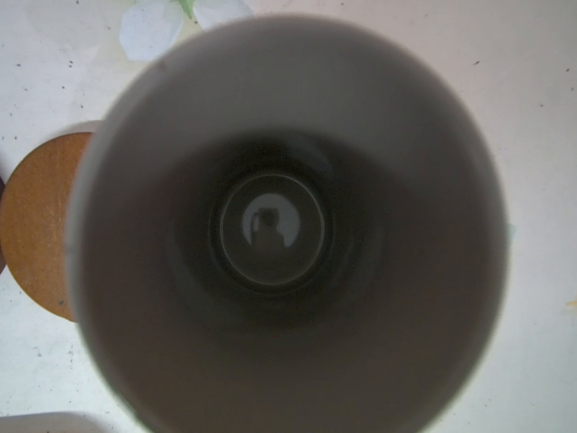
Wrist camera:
Input: What distance separates the surface at (38,408) from the surface at (514,248)?
Output: The straight-line distance between the surface at (38,408) and the surface at (514,248) is 35.5 cm.
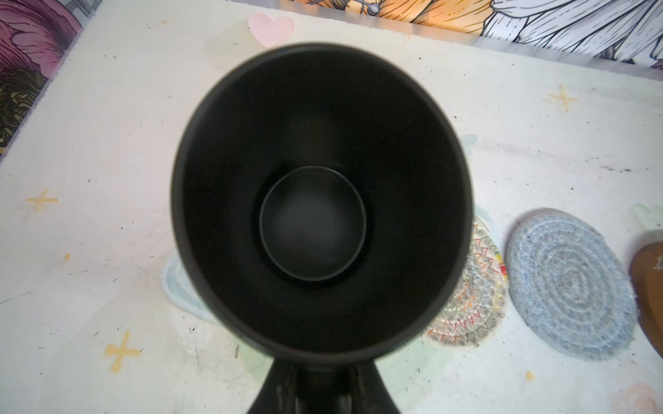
Input: What distance separates the surface at (572,252) from the surface at (192,332)?
Output: The straight-line distance between the surface at (572,252) and the surface at (192,332) is 31.4 cm.
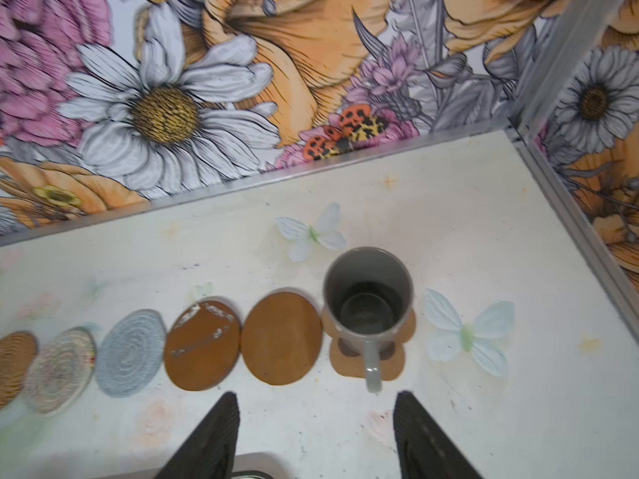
Input: What distance separates the surface at (453,452) from the surface at (563,381)?
Output: The straight-line distance between the surface at (453,452) and the surface at (563,381) is 33.5 cm.
